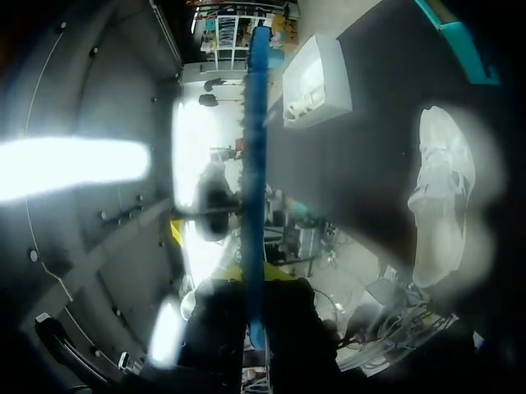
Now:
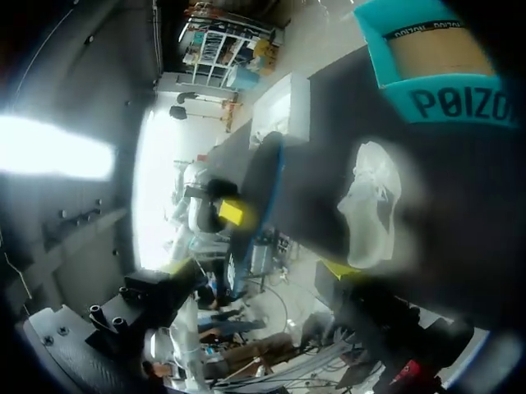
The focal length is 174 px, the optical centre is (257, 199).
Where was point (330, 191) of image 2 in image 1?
[390, 175]
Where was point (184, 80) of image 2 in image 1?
[207, 68]
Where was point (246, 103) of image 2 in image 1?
[276, 81]
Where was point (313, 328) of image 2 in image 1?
[359, 322]
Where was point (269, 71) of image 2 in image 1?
[293, 45]
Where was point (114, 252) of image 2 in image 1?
[160, 243]
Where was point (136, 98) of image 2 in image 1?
[162, 93]
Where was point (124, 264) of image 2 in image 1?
[171, 254]
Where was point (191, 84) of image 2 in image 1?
[215, 70]
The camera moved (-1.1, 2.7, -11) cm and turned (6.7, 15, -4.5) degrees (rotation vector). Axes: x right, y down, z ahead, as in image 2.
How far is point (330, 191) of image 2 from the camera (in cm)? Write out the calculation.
Match in image 1: (390, 175)
Lens distortion: too large to triangulate
Depth ~ 50.8 cm
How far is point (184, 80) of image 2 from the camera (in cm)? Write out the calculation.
Match in image 1: (207, 68)
Lens distortion: too large to triangulate
Depth ~ 400.4 cm
